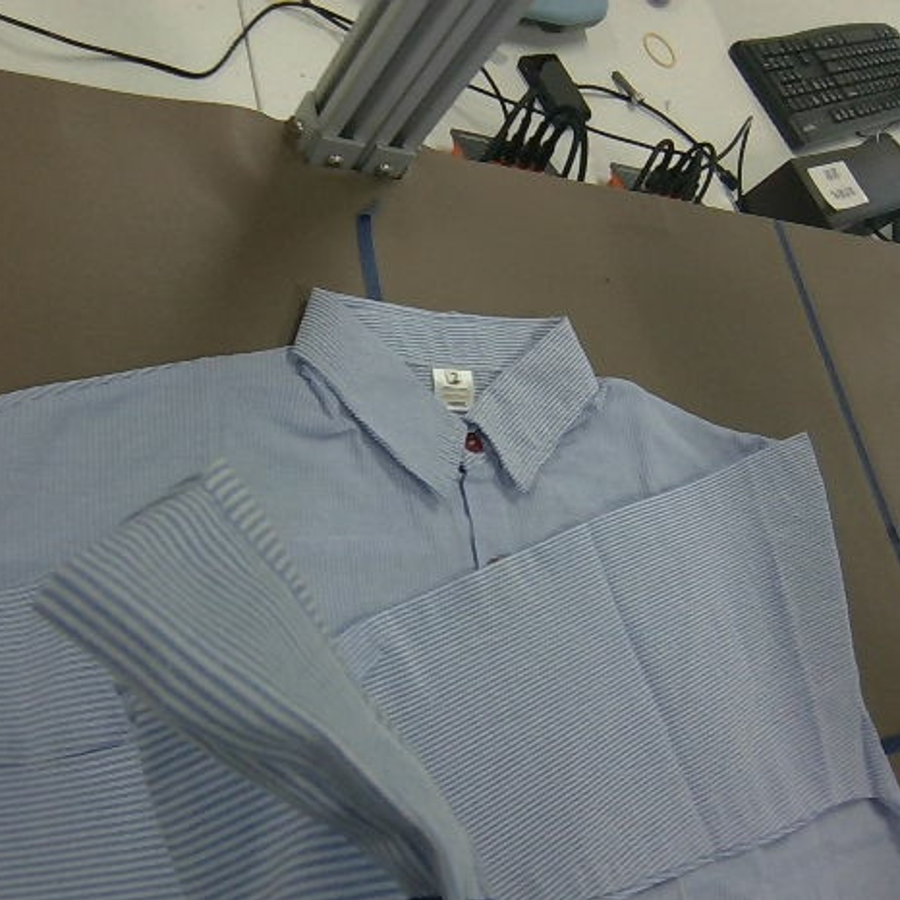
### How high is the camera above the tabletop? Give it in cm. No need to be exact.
Approx. 36 cm.

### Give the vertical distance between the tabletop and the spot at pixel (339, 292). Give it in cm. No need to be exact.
Approx. 0 cm.

